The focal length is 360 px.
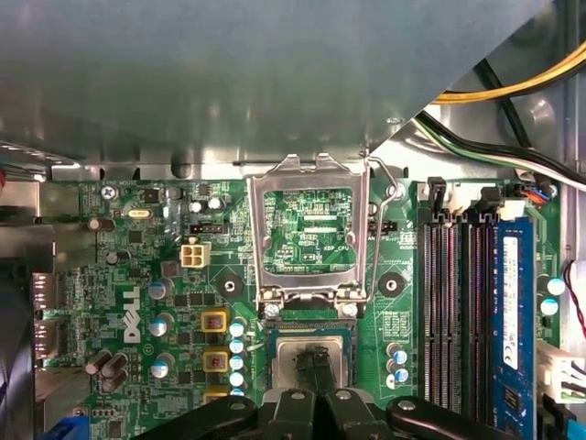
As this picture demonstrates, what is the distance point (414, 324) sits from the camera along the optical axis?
0.170 m

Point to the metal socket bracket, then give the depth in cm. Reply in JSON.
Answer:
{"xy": [258, 234], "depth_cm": 16.4}

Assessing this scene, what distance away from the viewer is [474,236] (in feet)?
0.538

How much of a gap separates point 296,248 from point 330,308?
32 millimetres

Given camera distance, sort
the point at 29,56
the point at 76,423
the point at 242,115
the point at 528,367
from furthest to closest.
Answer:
the point at 76,423
the point at 528,367
the point at 242,115
the point at 29,56

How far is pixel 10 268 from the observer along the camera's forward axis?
0.109 metres

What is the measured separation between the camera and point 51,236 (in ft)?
0.458

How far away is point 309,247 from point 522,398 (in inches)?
4.17

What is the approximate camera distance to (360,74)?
0.226ft

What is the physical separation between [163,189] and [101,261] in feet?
0.148

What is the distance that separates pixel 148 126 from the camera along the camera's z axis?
0.347 ft

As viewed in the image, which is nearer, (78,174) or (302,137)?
(302,137)

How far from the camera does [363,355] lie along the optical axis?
0.559 ft

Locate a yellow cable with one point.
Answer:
(522, 84)

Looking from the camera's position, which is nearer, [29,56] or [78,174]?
[29,56]

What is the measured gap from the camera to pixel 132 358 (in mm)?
170

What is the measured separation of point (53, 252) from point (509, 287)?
0.604 feet

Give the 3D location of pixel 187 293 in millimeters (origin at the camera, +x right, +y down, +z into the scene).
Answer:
(-50, 33, 170)

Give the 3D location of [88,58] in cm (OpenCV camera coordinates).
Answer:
(-3.5, -2.9, 6.2)
